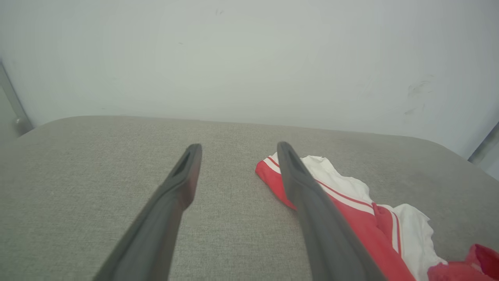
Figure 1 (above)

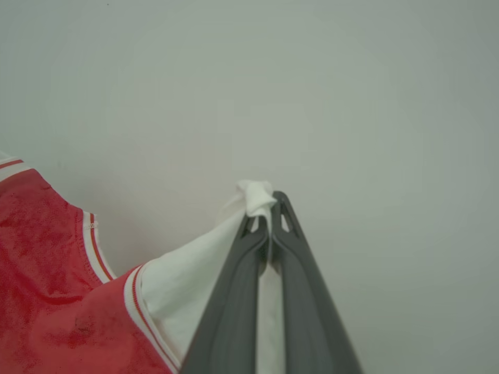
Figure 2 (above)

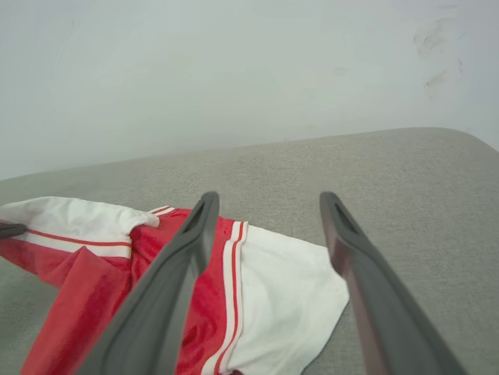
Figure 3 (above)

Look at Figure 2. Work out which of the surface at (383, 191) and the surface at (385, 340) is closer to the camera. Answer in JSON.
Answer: {"result": "surface at (383, 191)"}
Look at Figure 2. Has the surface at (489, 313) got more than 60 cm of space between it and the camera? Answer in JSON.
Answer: {"result": false}
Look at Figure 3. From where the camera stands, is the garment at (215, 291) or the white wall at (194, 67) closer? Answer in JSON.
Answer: {"result": "garment"}
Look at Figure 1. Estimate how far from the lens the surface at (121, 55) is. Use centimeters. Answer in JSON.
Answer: {"result_cm": 55.1}
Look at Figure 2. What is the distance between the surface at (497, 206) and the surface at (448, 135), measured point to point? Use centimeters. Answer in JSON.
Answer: {"result_cm": 10.5}
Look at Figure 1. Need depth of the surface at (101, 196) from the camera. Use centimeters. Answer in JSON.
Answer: {"result_cm": 24.8}
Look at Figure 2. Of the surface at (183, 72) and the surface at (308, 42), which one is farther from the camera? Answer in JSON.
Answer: {"result": "surface at (183, 72)"}
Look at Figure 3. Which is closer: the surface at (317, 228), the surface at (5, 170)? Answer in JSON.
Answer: {"result": "surface at (317, 228)"}
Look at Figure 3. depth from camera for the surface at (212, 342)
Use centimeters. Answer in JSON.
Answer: {"result_cm": 20.3}
